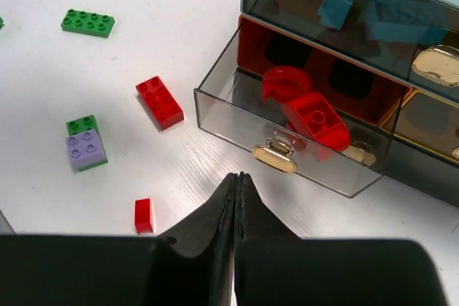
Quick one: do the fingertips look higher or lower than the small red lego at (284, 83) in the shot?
lower

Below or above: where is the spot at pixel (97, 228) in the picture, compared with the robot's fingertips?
below

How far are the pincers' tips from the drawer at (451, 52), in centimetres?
17.9

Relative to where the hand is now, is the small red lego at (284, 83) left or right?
right

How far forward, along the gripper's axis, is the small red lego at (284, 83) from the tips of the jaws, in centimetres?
16.5

